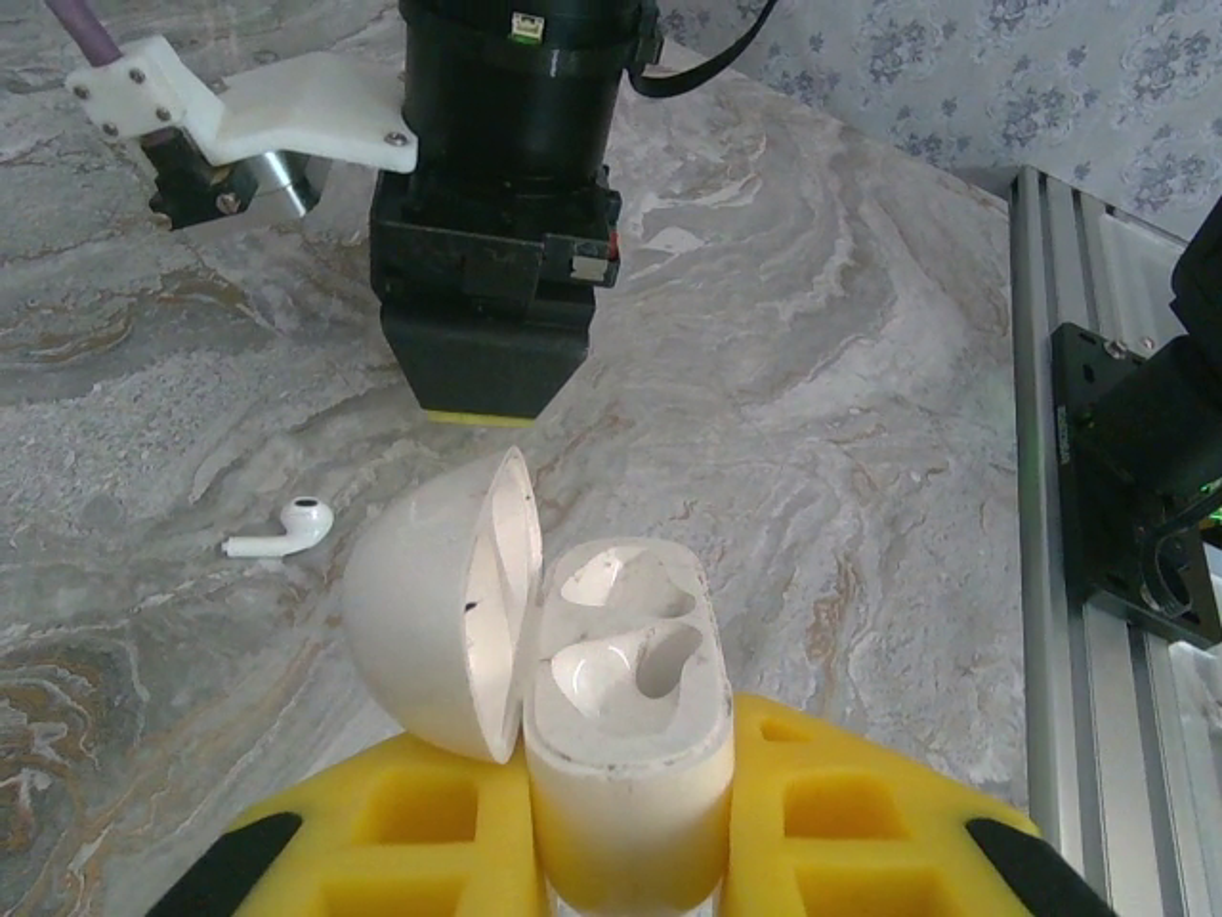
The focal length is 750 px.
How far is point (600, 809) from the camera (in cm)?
6.4
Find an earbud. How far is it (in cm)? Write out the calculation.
Position in the image: (308, 516)
Edges: (247, 557), (327, 508)
Span in the image = √((327 - 247)² + (557 - 508)²) = 94 px
True span ≈ 2.8 cm
Depth = focal length × true span / span in the image = 750 × 2.8 / 94 = 22.3 cm
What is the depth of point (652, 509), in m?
0.288
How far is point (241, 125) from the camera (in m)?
0.187
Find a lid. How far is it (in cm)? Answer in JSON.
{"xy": [443, 572], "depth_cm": 6.6}
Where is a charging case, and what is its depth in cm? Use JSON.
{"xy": [596, 663], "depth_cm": 7.6}
